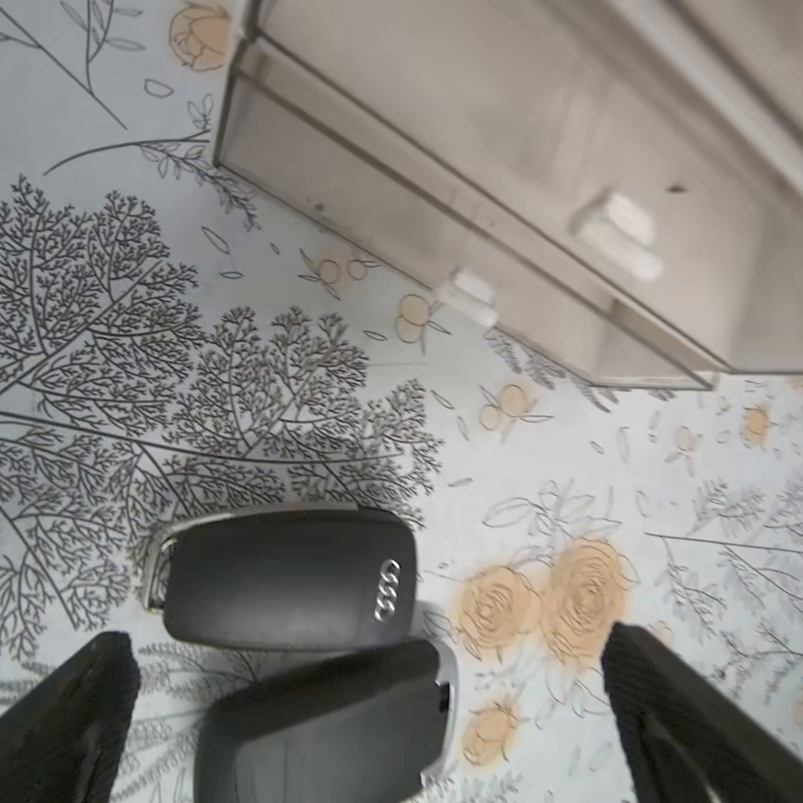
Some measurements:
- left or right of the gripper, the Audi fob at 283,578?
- left
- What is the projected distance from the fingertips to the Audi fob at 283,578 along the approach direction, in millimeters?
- 25 mm
